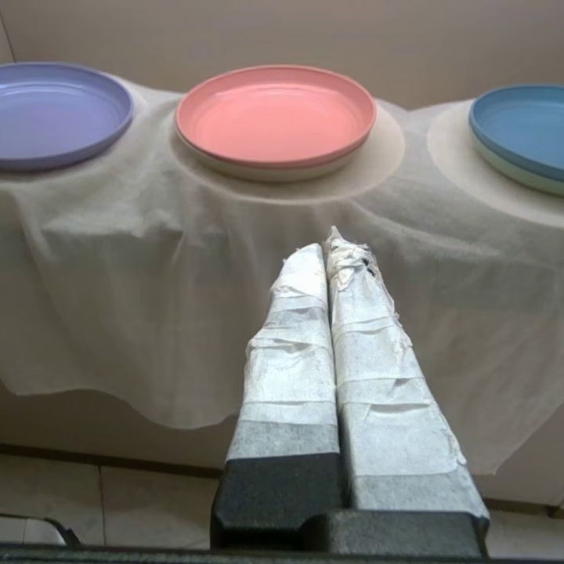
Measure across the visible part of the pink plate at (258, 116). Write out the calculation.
True size: about 19.7 cm
Edges: (176, 116), (375, 116)
Size in pixels = 375 - 176 = 199 px
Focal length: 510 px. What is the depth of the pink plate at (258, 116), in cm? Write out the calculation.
Depth = focal length * true size / size in pixels = 510 * 19.7 / 199 = 50.5 cm
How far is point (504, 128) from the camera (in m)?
0.537
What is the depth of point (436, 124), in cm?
55.4
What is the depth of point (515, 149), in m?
0.498
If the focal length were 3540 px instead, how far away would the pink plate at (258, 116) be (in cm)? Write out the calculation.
Depth = focal length * true size / size in pixels = 3540 * 19.7 / 199 = 350.4 cm
